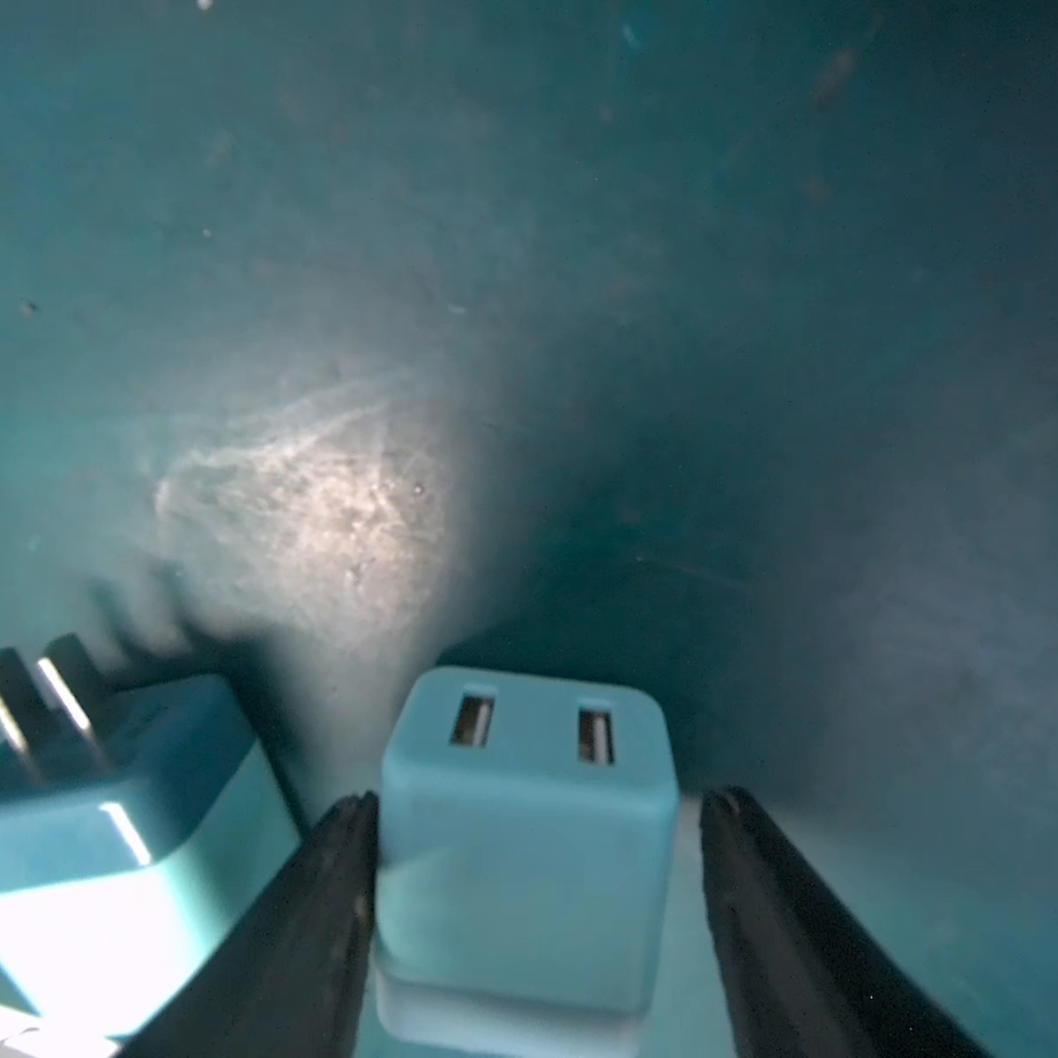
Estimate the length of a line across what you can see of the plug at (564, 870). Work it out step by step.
Actual span ≈ 3.9 cm
Opposite edges: (380, 849), (667, 883)
Span in pixels = √((667 - 380)² + (883 - 849)²) = 289 px
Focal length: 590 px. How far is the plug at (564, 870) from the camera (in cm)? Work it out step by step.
Distance from the camera = focal length · actual span / span in pixels = 590 · 3.9 / 289 = 8.0 cm
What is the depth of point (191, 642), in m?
0.104
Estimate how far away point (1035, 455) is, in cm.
8.6
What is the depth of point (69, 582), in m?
0.103
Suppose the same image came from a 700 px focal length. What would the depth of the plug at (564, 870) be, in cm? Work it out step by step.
Distance from the camera = focal length · actual span / span in pixels = 700 · 3.9 / 289 = 9.4 cm
